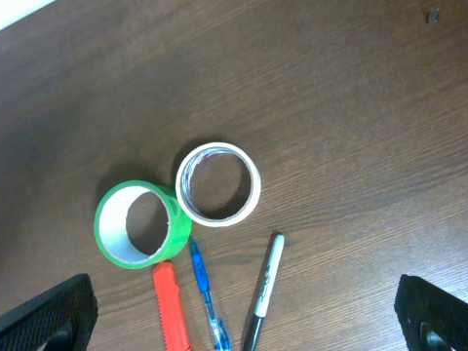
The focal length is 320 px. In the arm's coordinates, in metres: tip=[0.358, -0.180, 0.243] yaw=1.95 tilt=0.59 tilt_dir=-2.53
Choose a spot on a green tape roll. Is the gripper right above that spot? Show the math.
Green tape roll: pixel (118, 249)
Where the gripper would land: (285, 239)
Gap right in the image: about -0.177 m
Gap up in the image: about -0.011 m
Image right, in the arm's axes = (cos(yaw), sin(yaw)) = (cos(1.95), sin(1.95)) = (-0.370, 0.929)
Image up, in the arm's axes = (-sin(yaw), cos(yaw)) = (-0.929, -0.370)
Move = gap right * image right + gap up * image up = -0.177 * (-0.370, 0.929) + (-0.011) * (-0.929, -0.370) = (0.076, -0.160) m
Goal = tip + move = (0.358, -0.180) + (0.076, -0.160) = (0.434, -0.340) m
Distance to move = sqrt(0.076^2 + (-0.160)^2) = 0.177 m
Lined up (within 0.02 m)? 0.177 >= 0.02, so no
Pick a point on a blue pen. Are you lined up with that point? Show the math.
Blue pen: pixel (215, 323)
Where the gripper would land: (285, 239)
Gap right in the image: about -0.076 m
Gap up in the image: about -0.090 m
Image right, in the arm's axes = (cos(yaw), sin(yaw)) = (cos(1.95), sin(1.95)) = (-0.370, 0.929)
Image up, in the arm's axes = (-sin(yaw), cos(yaw)) = (-0.929, -0.370)
Move = gap right * image right + gap up * image up = -0.076 * (-0.370, 0.929) + (-0.090) * (-0.929, -0.370) = (0.112, -0.037) m
Goal = tip + move = (0.358, -0.180) + (0.112, -0.037) = (0.470, -0.217) m
Distance to move = sqrt(0.112^2 + (-0.037)^2) = 0.118 m
Lined up (within 0.02 m)? 0.118 >= 0.02, so no
